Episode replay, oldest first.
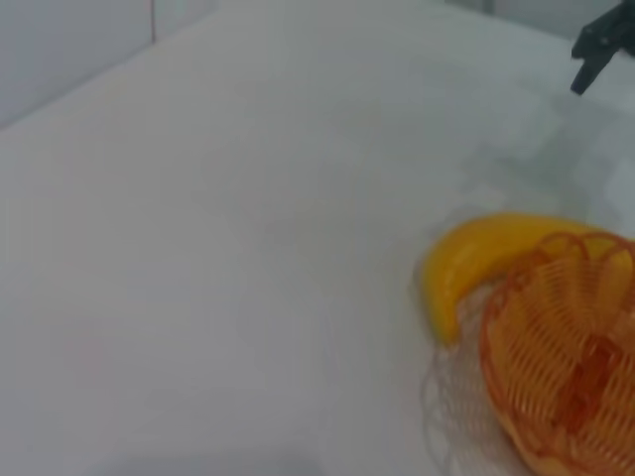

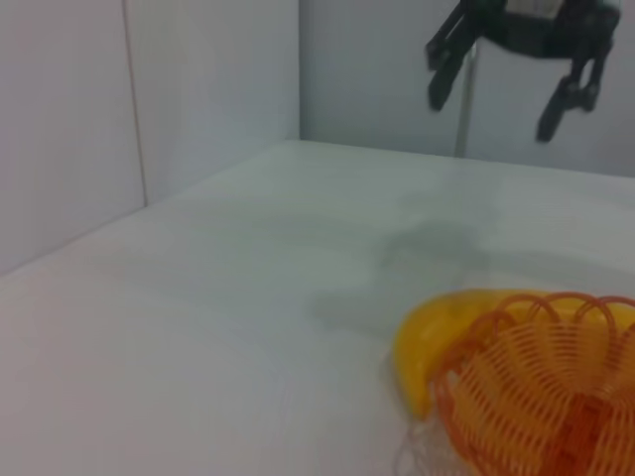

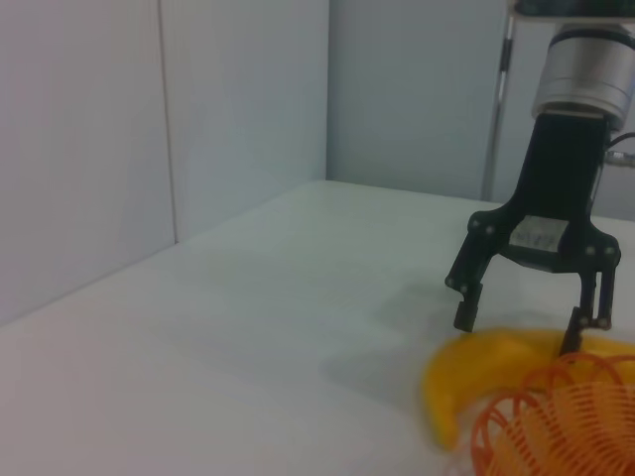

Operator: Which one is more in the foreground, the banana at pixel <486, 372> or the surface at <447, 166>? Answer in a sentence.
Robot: The banana at pixel <486, 372> is closer to the camera.
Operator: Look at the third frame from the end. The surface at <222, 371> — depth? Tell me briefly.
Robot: Approximately 31.1 cm.
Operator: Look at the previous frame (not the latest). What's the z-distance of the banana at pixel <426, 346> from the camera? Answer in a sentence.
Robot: It's about 34.3 cm away.
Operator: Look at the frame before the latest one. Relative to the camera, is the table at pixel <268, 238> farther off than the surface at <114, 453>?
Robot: Yes
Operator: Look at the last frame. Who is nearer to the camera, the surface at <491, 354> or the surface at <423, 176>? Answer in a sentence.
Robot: It looks like the surface at <491, 354> is nearer.
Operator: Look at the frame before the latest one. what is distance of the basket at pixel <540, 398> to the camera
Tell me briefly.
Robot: Around 31.9 cm.
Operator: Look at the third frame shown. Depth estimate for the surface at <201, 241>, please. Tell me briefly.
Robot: Somewhere near 65.8 cm.
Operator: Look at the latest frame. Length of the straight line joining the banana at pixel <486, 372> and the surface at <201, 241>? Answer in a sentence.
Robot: It comes to 36.9 cm.
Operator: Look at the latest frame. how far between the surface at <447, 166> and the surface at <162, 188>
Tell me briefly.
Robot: Estimated: 43.0 cm.
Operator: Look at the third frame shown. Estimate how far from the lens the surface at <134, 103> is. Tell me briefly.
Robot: 55.3 cm or so.
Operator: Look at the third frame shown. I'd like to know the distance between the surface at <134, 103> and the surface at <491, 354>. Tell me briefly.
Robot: Close to 37.7 cm.
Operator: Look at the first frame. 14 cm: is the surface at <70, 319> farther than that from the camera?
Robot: Yes
